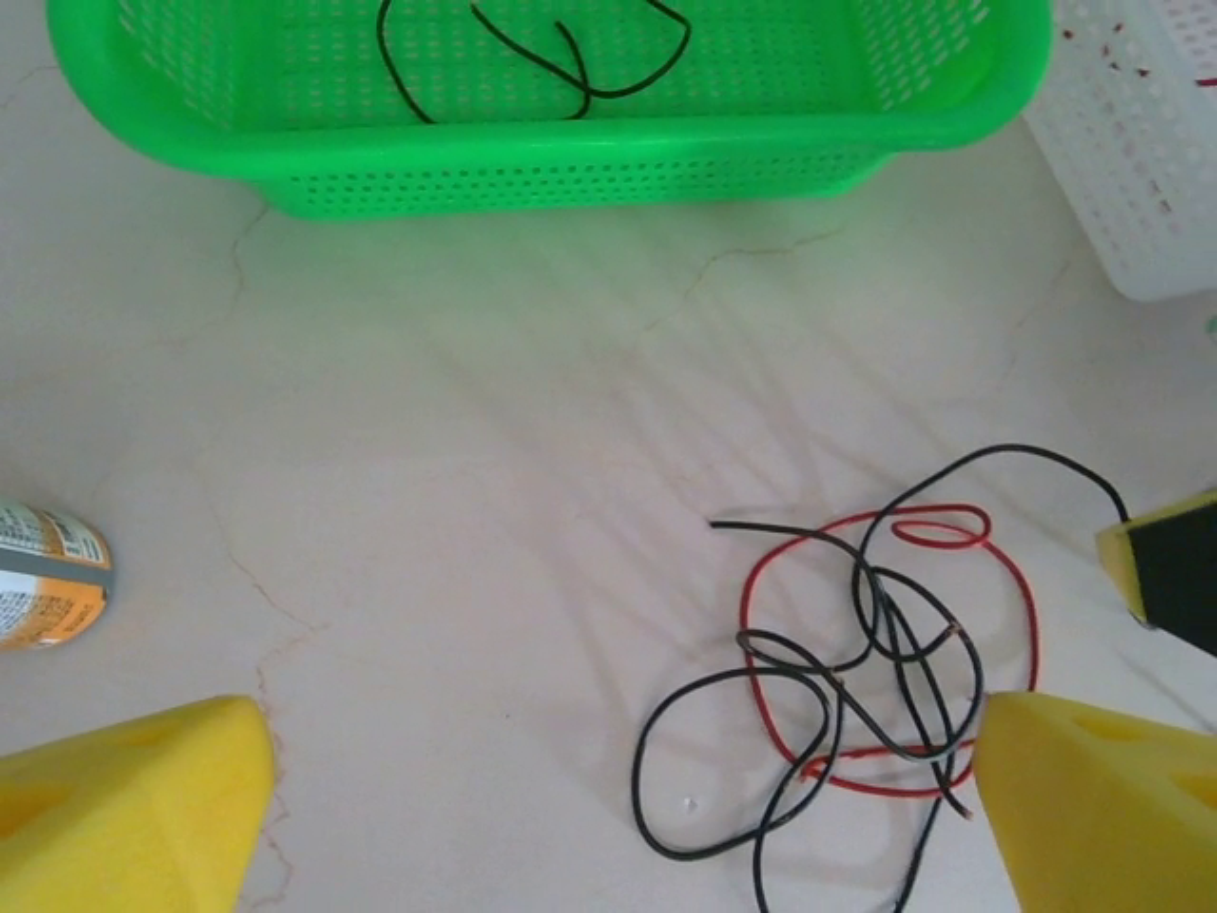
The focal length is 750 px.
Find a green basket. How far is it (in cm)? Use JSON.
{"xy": [792, 96], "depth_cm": 38.8}
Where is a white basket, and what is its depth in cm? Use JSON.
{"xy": [1122, 118], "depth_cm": 33.2}
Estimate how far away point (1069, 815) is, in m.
0.08
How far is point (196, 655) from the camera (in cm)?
29.6
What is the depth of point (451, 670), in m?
0.30
